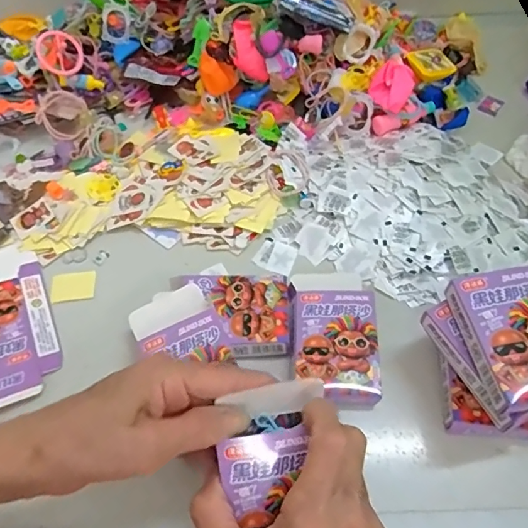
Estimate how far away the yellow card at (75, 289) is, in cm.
44.3
